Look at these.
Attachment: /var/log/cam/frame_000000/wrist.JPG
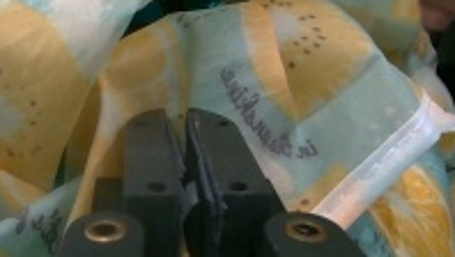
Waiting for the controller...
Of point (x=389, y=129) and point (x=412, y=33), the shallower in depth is point (x=389, y=129).
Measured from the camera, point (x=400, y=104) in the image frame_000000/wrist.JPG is 12.3cm away.
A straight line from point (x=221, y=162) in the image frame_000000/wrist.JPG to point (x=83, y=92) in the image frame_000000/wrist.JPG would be 2.9cm long.
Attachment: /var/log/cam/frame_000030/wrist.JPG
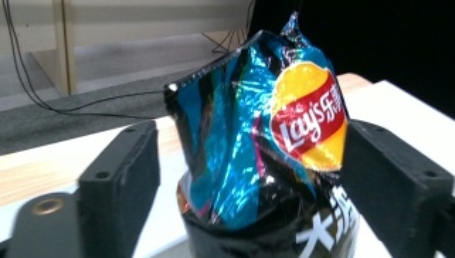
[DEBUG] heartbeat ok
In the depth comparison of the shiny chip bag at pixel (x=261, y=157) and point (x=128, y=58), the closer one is the shiny chip bag at pixel (x=261, y=157).
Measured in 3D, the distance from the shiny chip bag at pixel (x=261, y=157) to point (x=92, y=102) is 145.6cm.
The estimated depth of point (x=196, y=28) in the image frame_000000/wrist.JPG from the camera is 11.3cm.
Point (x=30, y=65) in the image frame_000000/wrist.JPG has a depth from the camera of 8.6cm.
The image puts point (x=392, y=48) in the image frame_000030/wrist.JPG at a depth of 127.9cm.
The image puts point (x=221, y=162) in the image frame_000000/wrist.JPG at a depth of 8.8cm.
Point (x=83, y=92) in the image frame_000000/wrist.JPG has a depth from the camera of 9.2cm.
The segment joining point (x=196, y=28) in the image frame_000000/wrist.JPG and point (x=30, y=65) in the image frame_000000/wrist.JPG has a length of 4.0cm.
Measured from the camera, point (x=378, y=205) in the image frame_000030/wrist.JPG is 8.1cm away.
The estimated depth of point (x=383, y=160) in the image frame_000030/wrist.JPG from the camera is 7.9cm.
